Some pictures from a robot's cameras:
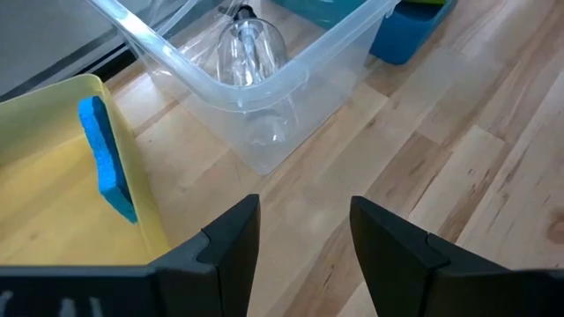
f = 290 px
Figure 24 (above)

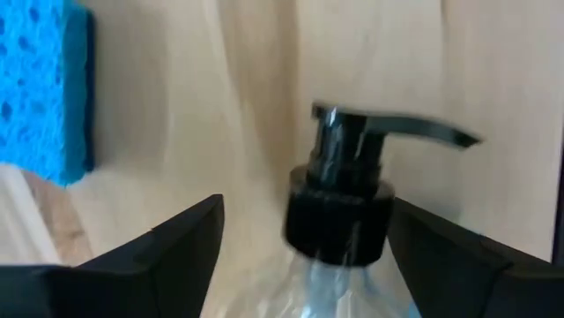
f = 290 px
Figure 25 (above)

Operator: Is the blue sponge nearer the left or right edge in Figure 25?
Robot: left
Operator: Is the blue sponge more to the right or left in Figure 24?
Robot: left
